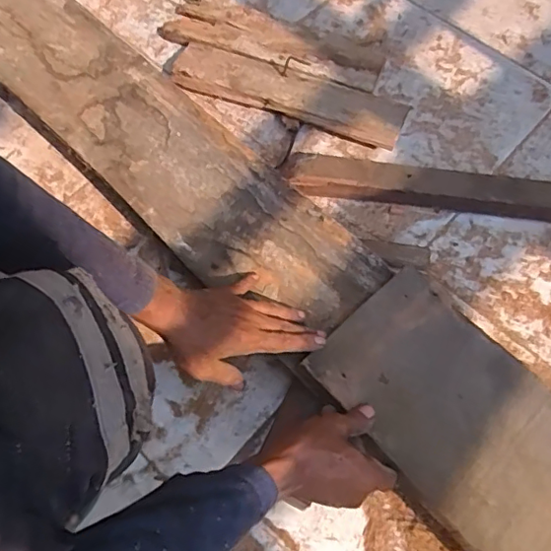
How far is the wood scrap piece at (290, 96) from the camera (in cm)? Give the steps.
Endpoints: (175, 59), (400, 130)
Actual span ≈ 34.9 cm
Span in the image = √((400 - 175)² + (130 - 59)²) = 236 px
Focal length ≈ 550 px
Distance from the camera = focal length × actual span / span in the image = 550 × 34.9 / 236 = 81.3 cm
